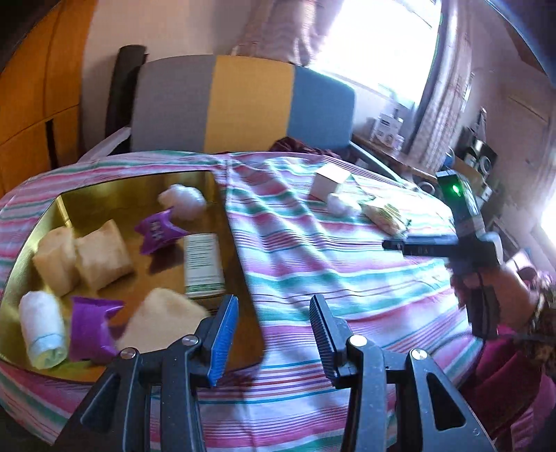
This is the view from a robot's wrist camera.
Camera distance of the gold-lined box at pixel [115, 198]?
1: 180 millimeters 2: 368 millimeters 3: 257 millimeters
3
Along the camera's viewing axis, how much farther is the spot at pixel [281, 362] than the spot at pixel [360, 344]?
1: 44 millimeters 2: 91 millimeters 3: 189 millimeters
2
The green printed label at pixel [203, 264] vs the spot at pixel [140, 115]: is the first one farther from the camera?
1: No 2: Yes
1
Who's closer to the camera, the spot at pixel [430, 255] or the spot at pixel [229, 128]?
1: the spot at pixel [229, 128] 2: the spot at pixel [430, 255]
2
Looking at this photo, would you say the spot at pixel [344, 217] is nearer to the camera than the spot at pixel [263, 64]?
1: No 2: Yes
2
